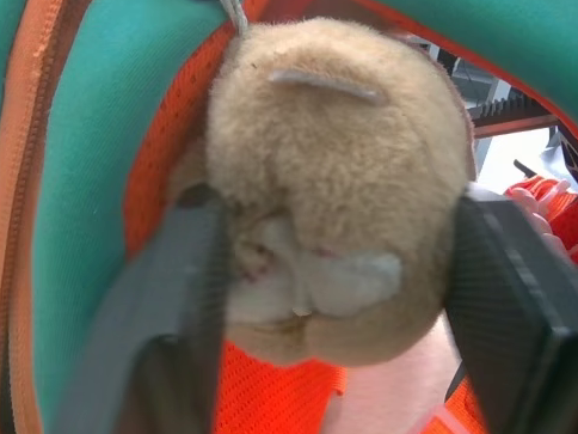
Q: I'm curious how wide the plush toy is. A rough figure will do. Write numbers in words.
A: Five centimetres.
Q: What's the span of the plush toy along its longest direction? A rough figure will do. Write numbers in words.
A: Seven centimetres.
